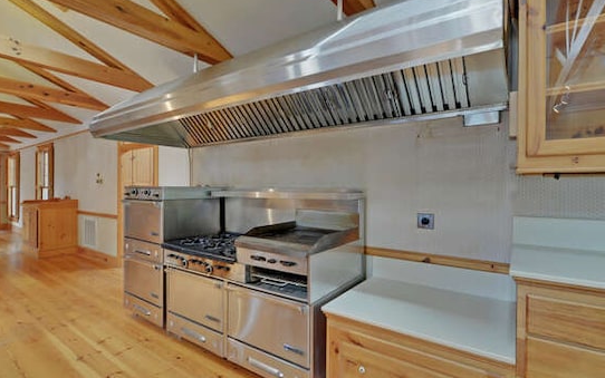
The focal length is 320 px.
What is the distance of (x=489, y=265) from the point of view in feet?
6.12

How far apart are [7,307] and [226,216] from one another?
2.46 metres

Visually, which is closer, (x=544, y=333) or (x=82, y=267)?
(x=544, y=333)

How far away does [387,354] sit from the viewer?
1550 millimetres

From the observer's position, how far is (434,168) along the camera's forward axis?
2047mm

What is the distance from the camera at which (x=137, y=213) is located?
2901mm

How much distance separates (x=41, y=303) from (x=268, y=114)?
321 cm

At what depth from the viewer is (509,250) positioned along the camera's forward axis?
181 centimetres

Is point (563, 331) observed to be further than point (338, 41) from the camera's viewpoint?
No

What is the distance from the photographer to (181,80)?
7.94 ft

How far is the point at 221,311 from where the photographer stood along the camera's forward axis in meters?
2.23

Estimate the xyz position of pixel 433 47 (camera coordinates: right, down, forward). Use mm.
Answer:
(504, -546, 1222)

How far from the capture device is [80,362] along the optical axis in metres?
2.24

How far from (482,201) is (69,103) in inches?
201

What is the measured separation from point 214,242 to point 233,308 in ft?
2.29

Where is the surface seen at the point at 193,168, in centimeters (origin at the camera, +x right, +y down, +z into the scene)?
(-126, -23, 364)

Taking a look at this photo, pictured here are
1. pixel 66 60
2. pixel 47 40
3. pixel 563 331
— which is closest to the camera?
pixel 563 331

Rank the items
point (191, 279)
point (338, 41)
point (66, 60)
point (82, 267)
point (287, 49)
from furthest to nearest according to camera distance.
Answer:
1. point (82, 267)
2. point (66, 60)
3. point (191, 279)
4. point (287, 49)
5. point (338, 41)

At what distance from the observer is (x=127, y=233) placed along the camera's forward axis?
9.84ft

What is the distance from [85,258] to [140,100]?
4.38m

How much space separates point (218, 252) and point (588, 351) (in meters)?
2.01

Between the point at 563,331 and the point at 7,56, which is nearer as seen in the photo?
the point at 563,331

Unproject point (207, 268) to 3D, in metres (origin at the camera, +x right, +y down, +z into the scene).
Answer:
(-0.70, 0.58, 2.30)
